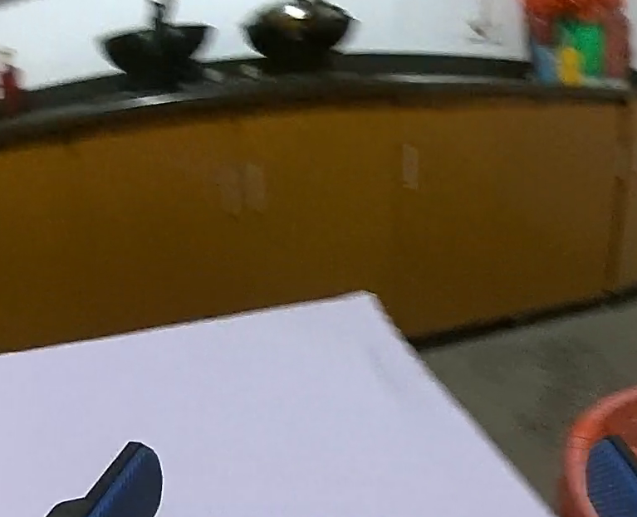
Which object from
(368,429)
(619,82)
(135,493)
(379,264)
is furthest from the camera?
(619,82)

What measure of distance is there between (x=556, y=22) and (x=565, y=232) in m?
0.837

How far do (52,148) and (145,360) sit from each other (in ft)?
2.352

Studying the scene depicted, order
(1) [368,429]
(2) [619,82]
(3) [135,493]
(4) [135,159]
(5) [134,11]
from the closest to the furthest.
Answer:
(3) [135,493], (1) [368,429], (4) [135,159], (5) [134,11], (2) [619,82]

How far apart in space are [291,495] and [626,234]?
1.525 metres

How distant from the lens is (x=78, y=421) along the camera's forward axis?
408 mm

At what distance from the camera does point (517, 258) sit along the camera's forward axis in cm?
136.5

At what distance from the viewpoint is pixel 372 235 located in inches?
48.74

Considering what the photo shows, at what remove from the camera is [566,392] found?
3.798ft

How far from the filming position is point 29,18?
1.312 metres

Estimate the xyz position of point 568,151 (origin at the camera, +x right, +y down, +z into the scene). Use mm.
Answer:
(694, -314, 1296)

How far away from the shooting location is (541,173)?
1297 mm

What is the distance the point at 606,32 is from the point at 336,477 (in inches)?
73.29

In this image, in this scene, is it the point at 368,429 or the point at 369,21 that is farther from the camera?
the point at 369,21

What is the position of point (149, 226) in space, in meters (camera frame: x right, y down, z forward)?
(-0.379, -0.074, 1.099)

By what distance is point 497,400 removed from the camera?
116.4 centimetres

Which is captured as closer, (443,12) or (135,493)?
(135,493)

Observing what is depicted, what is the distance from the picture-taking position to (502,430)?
1.065m

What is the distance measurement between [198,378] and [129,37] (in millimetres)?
963

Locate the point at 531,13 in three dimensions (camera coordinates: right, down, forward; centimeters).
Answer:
(75.3, -91.9, 160.8)

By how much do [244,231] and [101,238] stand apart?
1.081 feet

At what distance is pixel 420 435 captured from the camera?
36.7 cm

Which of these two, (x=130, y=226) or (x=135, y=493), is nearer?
(x=135, y=493)
